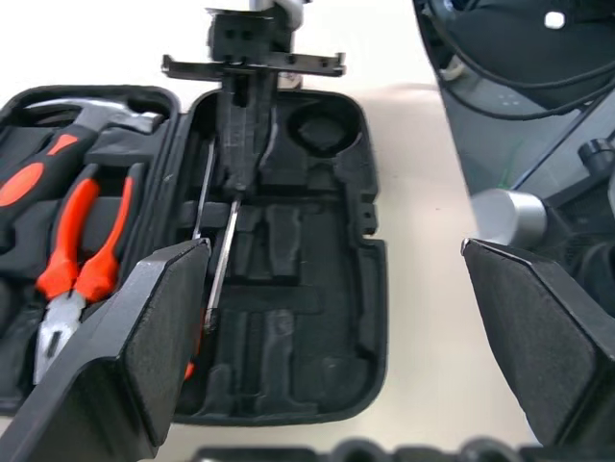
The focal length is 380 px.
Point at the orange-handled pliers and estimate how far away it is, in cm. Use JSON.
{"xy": [69, 288], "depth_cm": 21.8}
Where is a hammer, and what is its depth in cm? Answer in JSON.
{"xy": [39, 180], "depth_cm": 25.5}
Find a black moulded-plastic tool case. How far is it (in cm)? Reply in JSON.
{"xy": [295, 351], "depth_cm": 21.3}
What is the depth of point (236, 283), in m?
0.235
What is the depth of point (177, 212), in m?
0.250
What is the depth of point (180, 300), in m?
0.081
